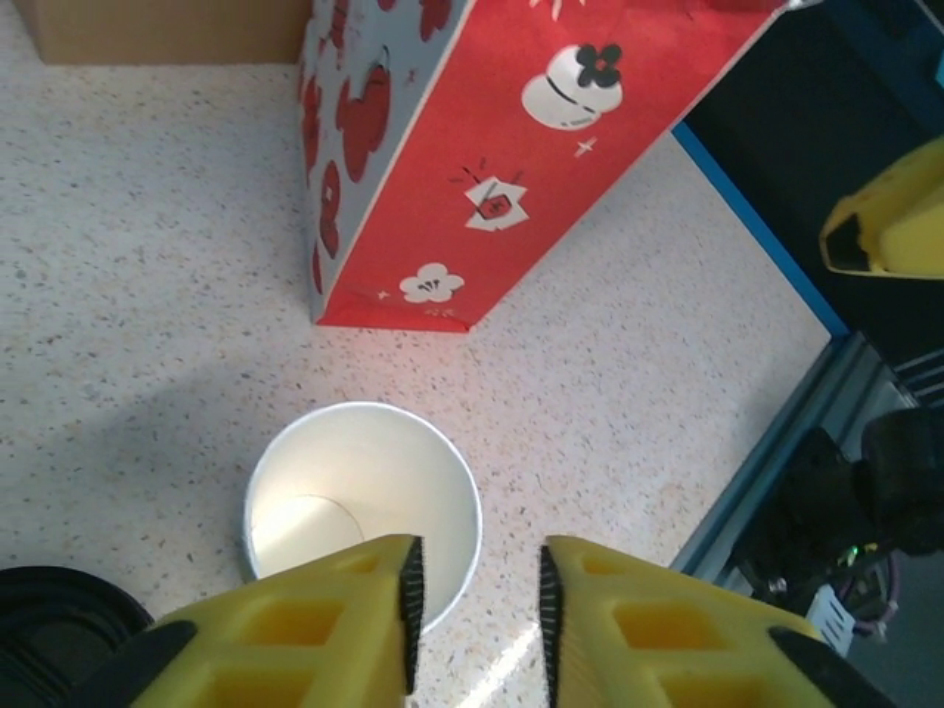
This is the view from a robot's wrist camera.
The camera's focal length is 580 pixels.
Scanning the gripper right-to-left across the camera view, does it line up with the black lid after or before crossing where it is now? After
Suppose the black lid and a cup placed at the exact middle of the image trade positions. Which way does the cup travel, left or right? Left
